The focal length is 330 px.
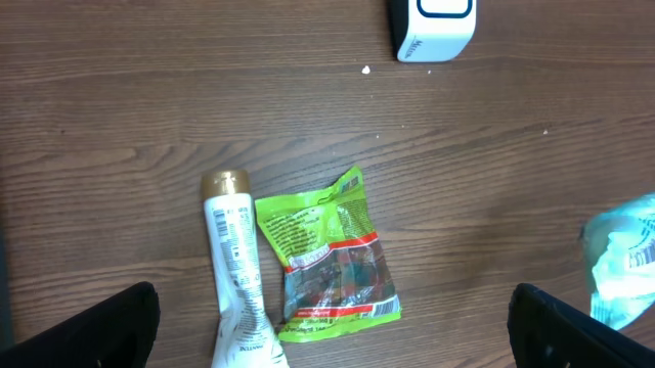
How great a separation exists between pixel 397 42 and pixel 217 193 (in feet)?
0.955

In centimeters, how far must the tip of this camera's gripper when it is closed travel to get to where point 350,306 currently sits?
26.3

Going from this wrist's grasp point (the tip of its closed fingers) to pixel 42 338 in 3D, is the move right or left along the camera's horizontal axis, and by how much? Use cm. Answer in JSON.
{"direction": "left", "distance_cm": 5.5}

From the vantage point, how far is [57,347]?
0.062 metres

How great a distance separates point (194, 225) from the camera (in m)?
0.355

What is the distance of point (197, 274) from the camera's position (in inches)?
13.68

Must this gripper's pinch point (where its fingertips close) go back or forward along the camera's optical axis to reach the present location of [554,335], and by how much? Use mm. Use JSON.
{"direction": "back", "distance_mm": 24}

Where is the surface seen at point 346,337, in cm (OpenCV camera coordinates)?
(1.9, 16.9, 36.6)

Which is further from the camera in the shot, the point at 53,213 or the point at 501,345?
the point at 501,345

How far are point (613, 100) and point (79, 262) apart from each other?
736mm

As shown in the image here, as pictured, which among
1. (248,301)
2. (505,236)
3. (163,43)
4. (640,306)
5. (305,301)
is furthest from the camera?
(505,236)

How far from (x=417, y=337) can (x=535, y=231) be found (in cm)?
21.4

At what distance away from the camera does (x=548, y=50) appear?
19.47 inches

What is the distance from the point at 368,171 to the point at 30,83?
1.245 ft

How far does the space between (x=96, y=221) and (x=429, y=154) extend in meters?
0.384

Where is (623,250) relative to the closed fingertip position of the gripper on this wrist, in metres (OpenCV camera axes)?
(0.187, 0.008, 0.112)

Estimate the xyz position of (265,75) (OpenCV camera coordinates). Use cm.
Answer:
(-7.7, -13.3, 40.1)

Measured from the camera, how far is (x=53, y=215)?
1.085 feet

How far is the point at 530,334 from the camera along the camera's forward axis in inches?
3.10

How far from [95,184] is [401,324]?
36.6 cm

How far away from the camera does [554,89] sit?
0.484 m

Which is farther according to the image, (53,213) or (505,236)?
(505,236)

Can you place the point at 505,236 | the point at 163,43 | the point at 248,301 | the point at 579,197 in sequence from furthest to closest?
the point at 579,197 → the point at 505,236 → the point at 163,43 → the point at 248,301

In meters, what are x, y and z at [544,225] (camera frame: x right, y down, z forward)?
(0.288, 0.054, 0.440)

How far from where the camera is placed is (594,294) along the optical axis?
0.713ft

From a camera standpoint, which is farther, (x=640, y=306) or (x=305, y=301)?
(x=305, y=301)

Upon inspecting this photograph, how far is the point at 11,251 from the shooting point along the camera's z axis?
318mm
